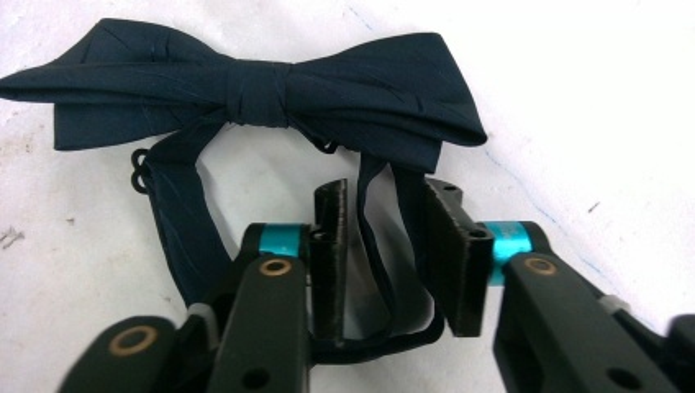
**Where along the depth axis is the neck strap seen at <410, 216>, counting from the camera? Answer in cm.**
The camera is separated from the neck strap seen at <410, 216> by 9.3 cm.

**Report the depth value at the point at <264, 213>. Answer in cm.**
From the viewpoint of this photo, the point at <264, 213> is 11.4 cm away.

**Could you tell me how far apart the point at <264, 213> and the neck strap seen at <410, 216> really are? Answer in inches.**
In the real scene, the point at <264, 213> and the neck strap seen at <410, 216> are separated by 1.9 in, point to point.

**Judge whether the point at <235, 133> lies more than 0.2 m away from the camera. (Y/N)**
N

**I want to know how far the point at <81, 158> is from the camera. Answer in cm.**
From the viewpoint of this photo, the point at <81, 158> is 12.0 cm away.

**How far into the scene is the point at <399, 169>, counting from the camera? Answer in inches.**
In this image, the depth of the point at <399, 169> is roughly 3.9 in.

